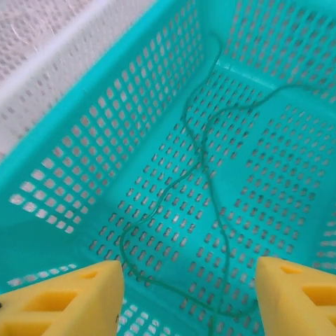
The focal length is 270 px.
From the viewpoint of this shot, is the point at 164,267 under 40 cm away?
yes
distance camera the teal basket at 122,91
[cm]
23.8 cm, roughly.
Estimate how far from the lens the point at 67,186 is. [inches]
It's 8.9 in away.
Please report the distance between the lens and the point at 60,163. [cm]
21.2 cm.
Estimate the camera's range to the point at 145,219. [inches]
10.5 in.
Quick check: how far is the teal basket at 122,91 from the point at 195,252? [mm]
They're about 159 mm apart.
